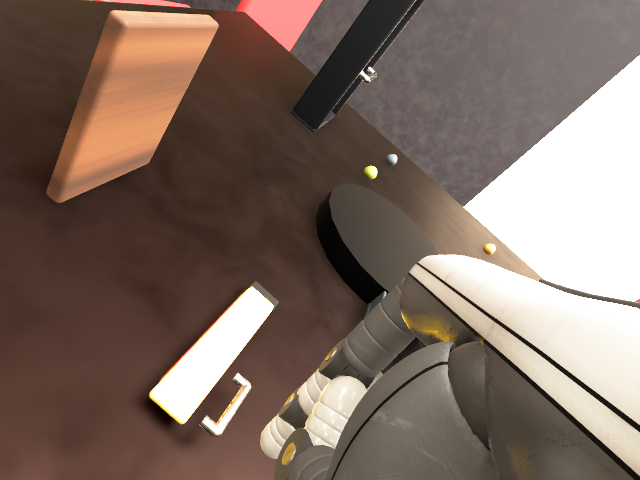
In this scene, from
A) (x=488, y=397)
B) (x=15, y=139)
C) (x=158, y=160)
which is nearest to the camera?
(x=488, y=397)

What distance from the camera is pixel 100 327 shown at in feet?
0.799

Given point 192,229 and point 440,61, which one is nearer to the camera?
point 192,229

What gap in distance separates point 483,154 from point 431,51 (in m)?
0.512

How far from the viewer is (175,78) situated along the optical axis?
0.291 meters

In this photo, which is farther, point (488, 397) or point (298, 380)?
point (298, 380)

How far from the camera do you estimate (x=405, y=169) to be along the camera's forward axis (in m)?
0.831

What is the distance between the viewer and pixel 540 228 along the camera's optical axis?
2.022 metres

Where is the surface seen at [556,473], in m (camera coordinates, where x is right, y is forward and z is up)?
(0.032, 0.055, -0.032)

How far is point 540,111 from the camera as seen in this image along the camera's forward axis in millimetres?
1724

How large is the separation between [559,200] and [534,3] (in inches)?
34.39

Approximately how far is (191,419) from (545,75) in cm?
190.4

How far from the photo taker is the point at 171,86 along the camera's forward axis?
11.61 inches

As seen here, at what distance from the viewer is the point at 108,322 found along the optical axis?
24.9cm

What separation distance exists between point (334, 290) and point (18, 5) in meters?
0.419

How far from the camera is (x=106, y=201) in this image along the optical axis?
0.308 m

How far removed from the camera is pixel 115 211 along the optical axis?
307 millimetres

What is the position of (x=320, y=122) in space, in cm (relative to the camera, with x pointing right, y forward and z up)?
(0.1, 64.1, 18.6)

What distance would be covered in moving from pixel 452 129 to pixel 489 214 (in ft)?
1.639

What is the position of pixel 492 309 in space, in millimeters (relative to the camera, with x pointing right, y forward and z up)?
(36, 85, -14)

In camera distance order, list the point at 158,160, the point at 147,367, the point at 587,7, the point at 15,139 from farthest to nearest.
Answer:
the point at 587,7
the point at 158,160
the point at 15,139
the point at 147,367

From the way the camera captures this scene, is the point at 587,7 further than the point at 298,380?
Yes

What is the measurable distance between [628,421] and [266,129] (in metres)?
0.546
